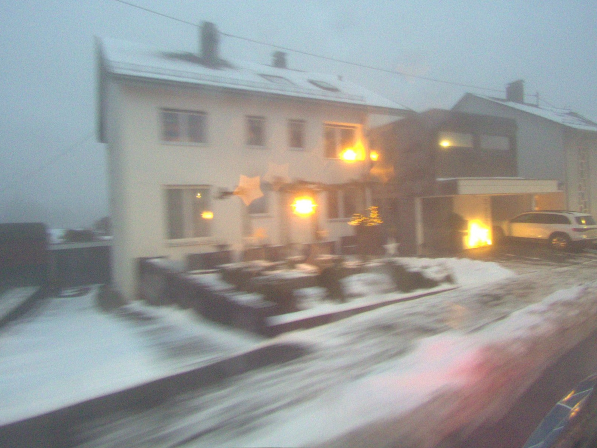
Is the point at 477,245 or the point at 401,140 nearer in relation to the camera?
the point at 401,140

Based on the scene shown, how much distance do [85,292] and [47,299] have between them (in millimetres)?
2621

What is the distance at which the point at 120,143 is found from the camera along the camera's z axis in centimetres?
1358

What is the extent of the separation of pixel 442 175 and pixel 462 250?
11.2 ft

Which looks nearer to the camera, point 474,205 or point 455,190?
point 455,190

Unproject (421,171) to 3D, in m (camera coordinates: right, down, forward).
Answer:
(4.99, -2.07, 15.45)

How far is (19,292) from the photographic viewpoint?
467 inches

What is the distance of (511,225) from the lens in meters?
18.8

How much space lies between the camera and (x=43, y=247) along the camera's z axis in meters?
20.8

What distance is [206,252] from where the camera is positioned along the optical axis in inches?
527

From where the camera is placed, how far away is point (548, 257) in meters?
14.8

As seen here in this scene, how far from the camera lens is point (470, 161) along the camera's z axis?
1577cm

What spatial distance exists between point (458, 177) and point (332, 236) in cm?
585

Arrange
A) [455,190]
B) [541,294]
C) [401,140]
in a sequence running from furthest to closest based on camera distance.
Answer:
[401,140] → [455,190] → [541,294]

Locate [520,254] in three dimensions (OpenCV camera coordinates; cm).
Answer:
(860, 115, 1510)

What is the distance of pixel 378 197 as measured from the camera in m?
17.7

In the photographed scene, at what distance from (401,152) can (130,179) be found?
11.1 meters

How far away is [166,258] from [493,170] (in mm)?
13961

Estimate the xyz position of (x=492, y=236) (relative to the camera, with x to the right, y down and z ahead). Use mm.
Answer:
(9080, 538, 18146)

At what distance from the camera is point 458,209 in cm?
1695

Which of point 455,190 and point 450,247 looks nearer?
point 455,190

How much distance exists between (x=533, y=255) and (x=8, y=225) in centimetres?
2562

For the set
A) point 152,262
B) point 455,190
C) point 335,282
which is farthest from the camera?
point 455,190
